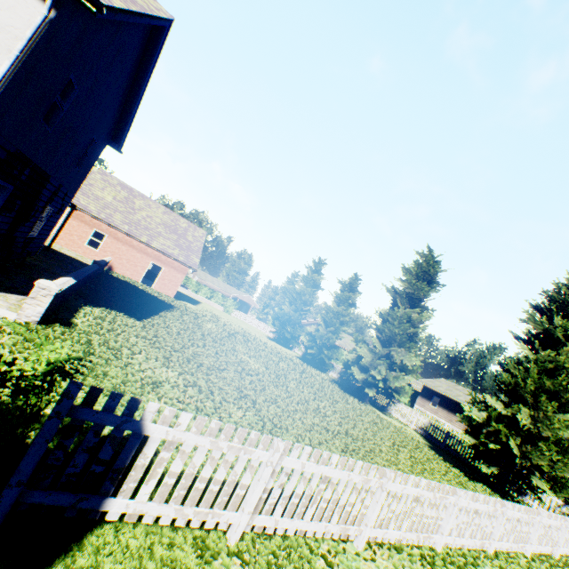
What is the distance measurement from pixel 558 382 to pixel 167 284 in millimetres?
27478

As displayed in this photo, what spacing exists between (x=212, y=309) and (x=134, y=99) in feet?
82.9

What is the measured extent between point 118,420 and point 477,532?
8529 mm

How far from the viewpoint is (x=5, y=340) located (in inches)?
210

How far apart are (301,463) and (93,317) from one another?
27.8 ft

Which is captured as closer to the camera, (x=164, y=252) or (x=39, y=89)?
(x=39, y=89)

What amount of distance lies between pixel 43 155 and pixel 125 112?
6.70 m

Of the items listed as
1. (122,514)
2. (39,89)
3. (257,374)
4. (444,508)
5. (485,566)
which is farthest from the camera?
(257,374)

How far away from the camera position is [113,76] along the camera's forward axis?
1067cm

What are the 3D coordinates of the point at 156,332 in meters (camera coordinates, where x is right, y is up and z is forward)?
(-5.15, -1.91, 11.41)

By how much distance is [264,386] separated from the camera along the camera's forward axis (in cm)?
1161

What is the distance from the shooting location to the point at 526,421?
13508 mm

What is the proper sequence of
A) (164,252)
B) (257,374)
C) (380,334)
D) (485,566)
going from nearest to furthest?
1. (485,566)
2. (257,374)
3. (380,334)
4. (164,252)

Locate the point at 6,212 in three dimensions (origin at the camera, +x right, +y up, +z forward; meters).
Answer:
(-8.61, 2.22, 8.82)

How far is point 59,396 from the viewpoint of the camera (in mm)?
4676

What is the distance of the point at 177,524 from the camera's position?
129 inches

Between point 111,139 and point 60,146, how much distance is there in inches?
244

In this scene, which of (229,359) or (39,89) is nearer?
(39,89)

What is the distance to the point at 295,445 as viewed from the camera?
3.91 m

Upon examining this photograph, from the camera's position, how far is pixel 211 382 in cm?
873

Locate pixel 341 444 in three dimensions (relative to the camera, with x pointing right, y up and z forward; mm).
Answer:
(1861, -5209, 9234)

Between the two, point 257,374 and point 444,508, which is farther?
point 257,374

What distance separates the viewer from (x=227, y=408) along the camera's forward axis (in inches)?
291
